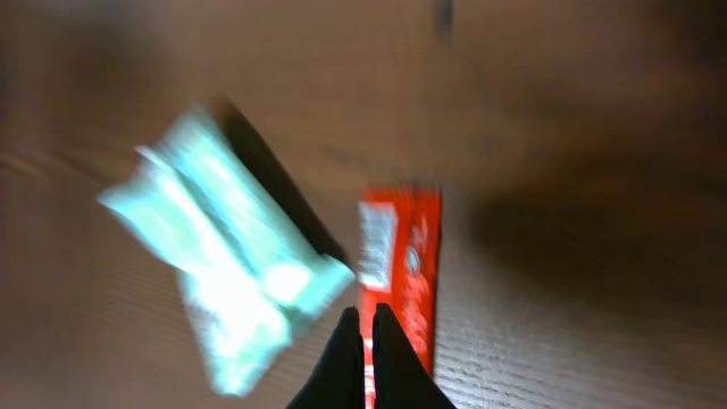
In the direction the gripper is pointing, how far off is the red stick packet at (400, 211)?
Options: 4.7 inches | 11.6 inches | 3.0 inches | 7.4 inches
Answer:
3.0 inches
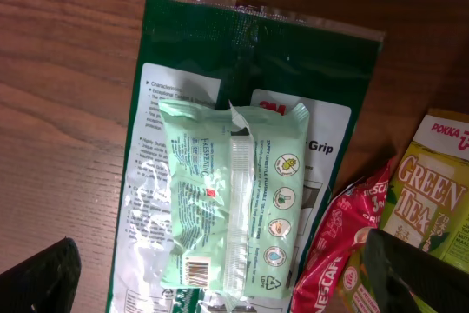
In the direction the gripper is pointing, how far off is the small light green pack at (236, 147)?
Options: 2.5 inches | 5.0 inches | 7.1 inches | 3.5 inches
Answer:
2.5 inches
